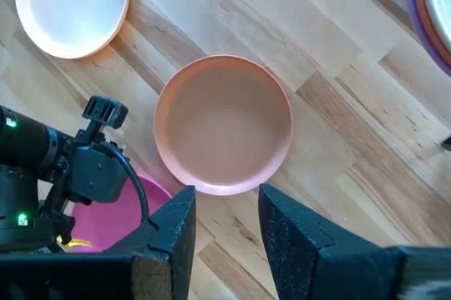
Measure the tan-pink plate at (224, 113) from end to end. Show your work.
Real size: about 18.8 cm
Edge pixels: (222, 55), (222, 194)
Apparent size = 194 - 55 = 139 px
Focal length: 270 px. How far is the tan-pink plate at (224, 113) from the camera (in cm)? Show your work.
Distance from the camera = focal length * real size / apparent size = 270 * 18.8 / 139 = 36.5 cm
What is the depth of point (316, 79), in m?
0.344
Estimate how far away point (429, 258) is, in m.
0.035
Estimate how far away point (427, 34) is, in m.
0.162
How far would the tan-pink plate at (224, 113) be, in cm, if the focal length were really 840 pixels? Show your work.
Distance from the camera = focal length * real size / apparent size = 840 * 18.8 / 139 = 113.6 cm
